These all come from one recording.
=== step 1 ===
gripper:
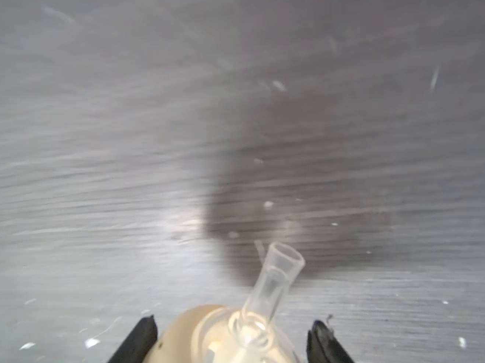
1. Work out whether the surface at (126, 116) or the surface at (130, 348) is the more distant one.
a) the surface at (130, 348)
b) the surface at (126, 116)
b
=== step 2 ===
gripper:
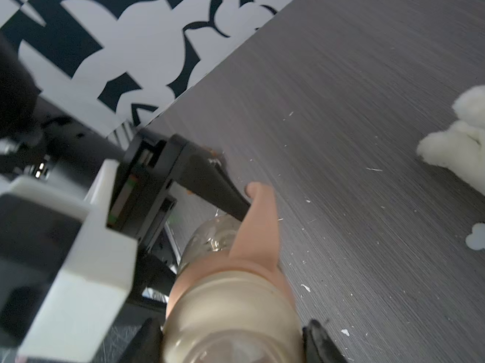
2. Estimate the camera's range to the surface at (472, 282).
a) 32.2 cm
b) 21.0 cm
a
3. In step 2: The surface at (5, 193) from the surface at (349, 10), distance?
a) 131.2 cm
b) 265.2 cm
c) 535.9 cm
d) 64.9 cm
d
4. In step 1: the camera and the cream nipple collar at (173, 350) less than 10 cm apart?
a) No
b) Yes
b
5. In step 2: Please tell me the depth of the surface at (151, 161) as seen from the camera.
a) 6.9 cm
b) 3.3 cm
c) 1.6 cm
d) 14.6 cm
d
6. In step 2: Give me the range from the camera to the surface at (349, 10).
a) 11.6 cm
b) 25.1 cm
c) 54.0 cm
c
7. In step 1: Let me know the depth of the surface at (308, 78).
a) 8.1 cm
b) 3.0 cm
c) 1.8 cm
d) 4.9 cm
a
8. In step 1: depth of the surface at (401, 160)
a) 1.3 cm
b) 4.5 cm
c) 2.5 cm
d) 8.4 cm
d
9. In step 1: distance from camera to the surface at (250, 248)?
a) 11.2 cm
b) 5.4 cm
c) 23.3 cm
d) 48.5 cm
a
